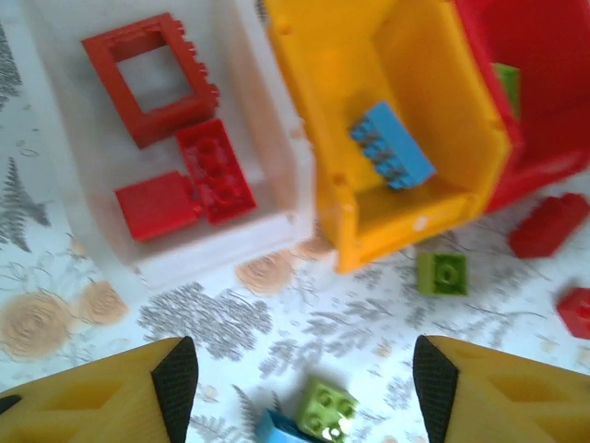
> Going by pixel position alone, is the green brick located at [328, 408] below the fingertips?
yes
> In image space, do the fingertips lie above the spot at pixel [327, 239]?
no
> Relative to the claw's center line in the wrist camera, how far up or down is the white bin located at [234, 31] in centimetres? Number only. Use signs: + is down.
-8.1
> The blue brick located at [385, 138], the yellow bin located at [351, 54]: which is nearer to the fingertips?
blue brick
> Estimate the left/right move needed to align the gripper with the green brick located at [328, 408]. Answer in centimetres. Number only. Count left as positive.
-1.8
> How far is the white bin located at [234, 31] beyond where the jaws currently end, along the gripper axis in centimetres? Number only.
16.6
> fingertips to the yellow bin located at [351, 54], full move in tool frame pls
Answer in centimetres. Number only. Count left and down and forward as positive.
(-4.1, -6.7, 25.0)
